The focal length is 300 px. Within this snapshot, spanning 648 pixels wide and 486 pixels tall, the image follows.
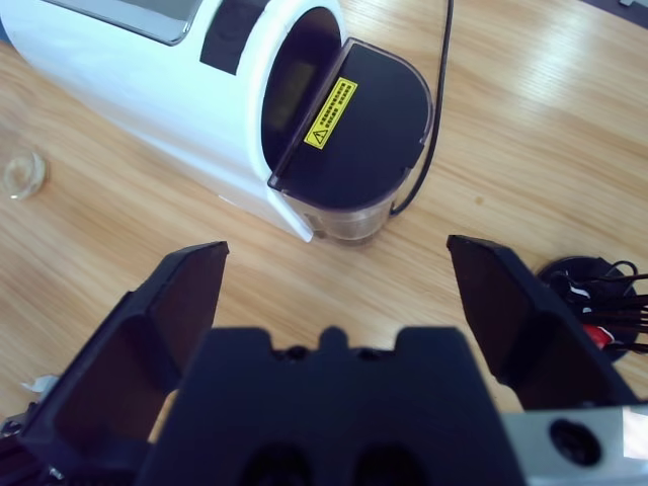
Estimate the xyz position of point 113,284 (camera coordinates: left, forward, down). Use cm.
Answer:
(25.7, 35.2, 3.1)

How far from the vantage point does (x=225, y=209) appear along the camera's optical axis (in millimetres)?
353

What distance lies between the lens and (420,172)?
33.6 centimetres

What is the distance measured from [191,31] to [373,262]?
0.818ft

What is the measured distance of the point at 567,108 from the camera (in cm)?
33.2

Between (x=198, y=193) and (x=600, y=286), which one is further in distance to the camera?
(x=198, y=193)

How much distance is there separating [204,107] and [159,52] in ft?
0.099

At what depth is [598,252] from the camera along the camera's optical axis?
0.309 metres

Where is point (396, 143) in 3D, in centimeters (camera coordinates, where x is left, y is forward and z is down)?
(-3.6, 17.0, -6.4)

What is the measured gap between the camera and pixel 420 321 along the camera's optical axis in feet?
1.039

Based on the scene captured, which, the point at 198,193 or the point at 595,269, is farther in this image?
the point at 198,193

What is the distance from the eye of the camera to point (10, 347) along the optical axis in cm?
35.3

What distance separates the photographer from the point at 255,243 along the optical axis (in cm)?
34.4

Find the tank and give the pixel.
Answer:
[354, 142]

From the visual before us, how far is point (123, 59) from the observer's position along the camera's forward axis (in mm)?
145

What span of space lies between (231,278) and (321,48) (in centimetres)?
24.6

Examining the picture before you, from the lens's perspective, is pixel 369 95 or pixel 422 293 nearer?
pixel 369 95

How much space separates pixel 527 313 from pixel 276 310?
0.282 metres

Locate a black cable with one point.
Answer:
[438, 101]
